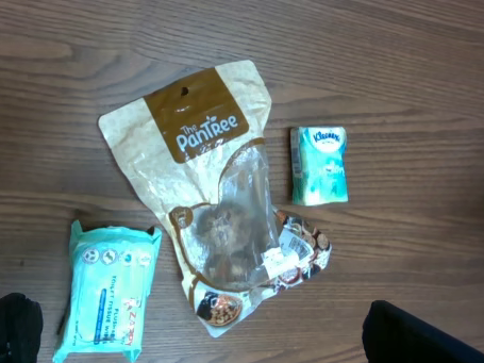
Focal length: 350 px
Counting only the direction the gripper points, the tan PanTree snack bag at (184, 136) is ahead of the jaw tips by 20.6 cm.
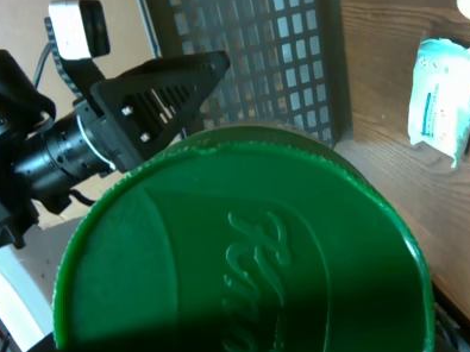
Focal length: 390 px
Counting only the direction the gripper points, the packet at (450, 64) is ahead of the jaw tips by 29.8 cm.
